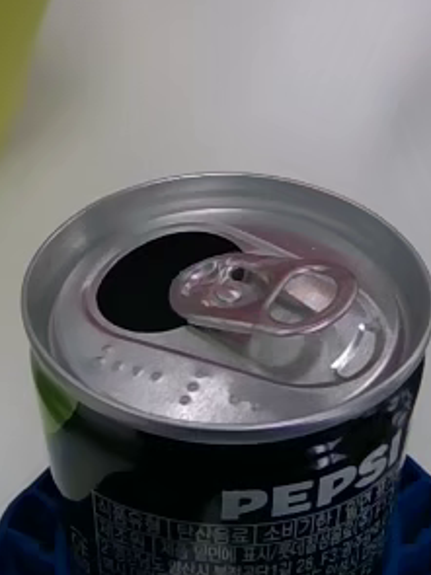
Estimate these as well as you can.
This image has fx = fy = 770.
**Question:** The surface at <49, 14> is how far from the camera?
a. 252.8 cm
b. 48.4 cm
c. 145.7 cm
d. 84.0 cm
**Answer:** b

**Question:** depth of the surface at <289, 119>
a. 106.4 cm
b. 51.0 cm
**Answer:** b

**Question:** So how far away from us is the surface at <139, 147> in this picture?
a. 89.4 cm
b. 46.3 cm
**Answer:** b

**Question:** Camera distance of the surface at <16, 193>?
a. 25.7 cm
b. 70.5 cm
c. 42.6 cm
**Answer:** c

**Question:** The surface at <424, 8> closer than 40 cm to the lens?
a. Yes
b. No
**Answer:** b

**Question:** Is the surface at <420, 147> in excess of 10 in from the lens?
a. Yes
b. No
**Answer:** a

